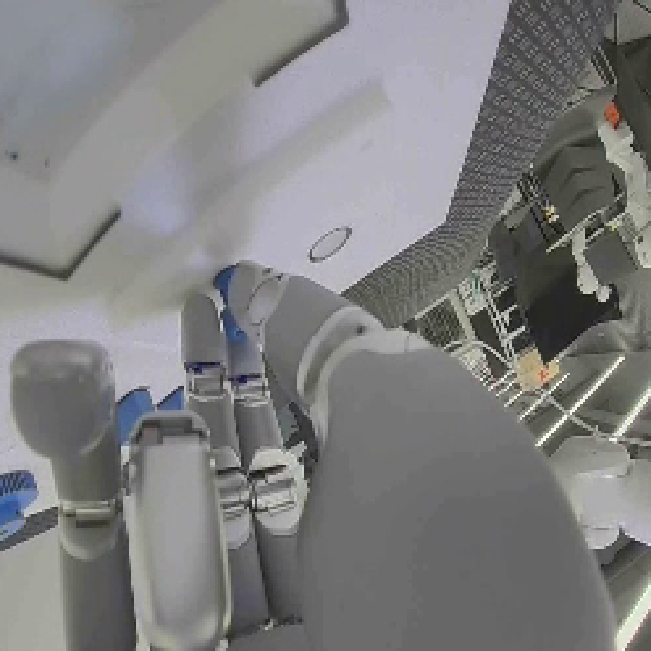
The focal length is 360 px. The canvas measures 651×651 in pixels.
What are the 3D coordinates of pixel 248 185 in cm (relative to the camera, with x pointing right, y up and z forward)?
(-2.3, 3.4, 10.2)

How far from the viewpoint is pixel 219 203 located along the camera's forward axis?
0.101 m

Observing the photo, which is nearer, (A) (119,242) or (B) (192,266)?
(A) (119,242)

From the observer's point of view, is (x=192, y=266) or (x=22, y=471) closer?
(x=192, y=266)

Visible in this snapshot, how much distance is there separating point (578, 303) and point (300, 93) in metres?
3.066

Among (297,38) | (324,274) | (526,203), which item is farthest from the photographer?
(526,203)

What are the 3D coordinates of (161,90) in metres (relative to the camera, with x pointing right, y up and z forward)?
(-0.026, 0.032, 0.051)

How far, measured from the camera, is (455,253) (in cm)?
38.1

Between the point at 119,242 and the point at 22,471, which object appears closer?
the point at 119,242

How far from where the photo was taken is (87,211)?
0.189ft

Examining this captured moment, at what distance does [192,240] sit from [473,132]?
0.142 meters

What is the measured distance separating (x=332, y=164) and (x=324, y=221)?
3.1cm

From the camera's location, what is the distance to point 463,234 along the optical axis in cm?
32.4

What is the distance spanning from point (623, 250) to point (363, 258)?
7.320ft

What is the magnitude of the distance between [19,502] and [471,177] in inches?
12.67

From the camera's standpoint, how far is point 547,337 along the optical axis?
2.517 metres

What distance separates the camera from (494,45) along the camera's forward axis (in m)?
0.109

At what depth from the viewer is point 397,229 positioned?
21.3 cm

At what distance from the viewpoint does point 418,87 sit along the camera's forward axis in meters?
0.112

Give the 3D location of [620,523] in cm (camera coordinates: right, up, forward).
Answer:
(38.3, -18.5, 32.3)

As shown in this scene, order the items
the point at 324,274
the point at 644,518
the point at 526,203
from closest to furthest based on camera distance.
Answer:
the point at 324,274 → the point at 644,518 → the point at 526,203

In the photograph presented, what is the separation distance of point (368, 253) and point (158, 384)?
0.137m

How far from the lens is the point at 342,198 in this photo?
0.143 m
